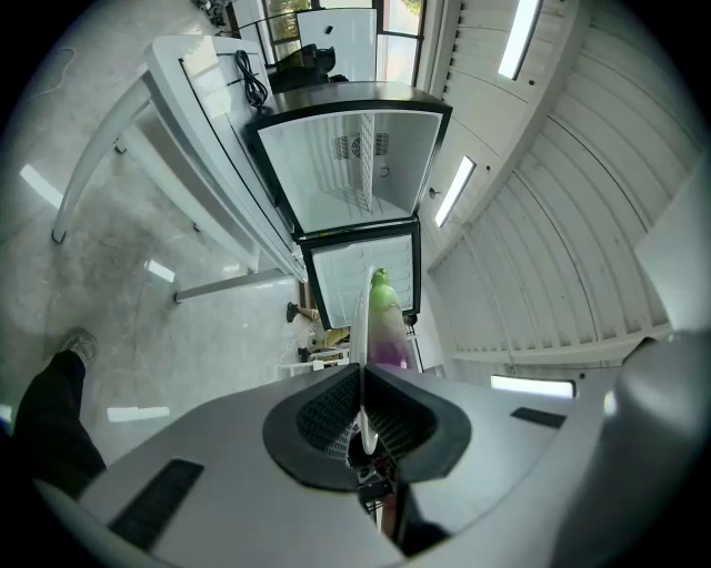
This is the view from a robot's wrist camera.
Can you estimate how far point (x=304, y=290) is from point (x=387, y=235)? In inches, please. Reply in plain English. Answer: The segment joining point (x=387, y=235) and point (x=304, y=290) has a length of 106.8 in.
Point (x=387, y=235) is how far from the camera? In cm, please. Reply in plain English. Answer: Measured from the camera, point (x=387, y=235) is 61.0 cm away.
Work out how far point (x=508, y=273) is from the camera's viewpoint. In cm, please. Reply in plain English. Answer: Relative to the camera, point (x=508, y=273) sits at a depth of 172.5 cm.
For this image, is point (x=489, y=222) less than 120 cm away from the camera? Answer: No.
